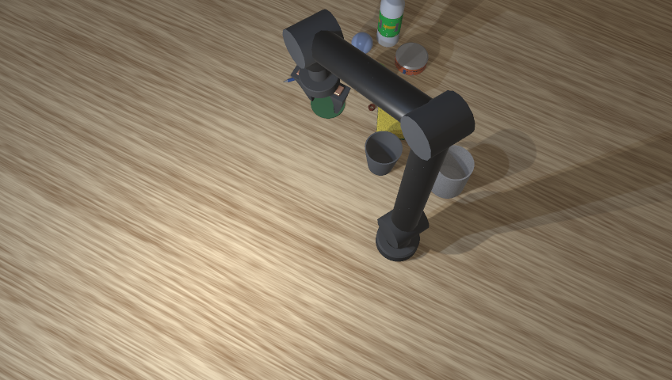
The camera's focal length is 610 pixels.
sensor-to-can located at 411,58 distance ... 1.57 m
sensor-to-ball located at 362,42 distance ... 1.57 m
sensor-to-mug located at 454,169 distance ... 1.49 m
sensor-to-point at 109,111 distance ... 1.54 m
